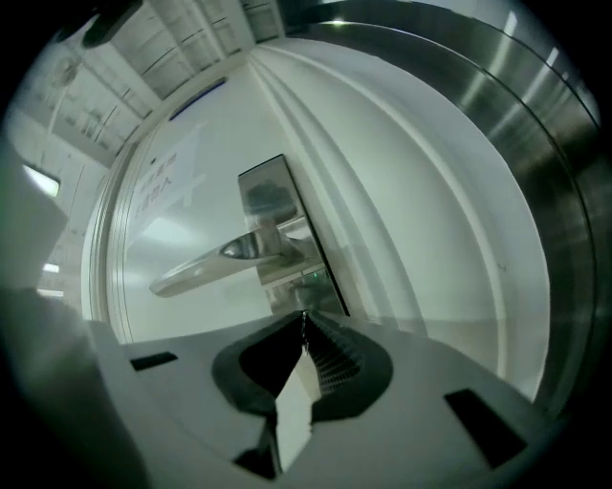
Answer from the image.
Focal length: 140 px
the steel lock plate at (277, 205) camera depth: 0.155 m
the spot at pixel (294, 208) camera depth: 0.149 m
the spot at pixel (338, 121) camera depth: 0.123 m
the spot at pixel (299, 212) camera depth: 0.146 m
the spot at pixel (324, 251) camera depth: 0.131 m
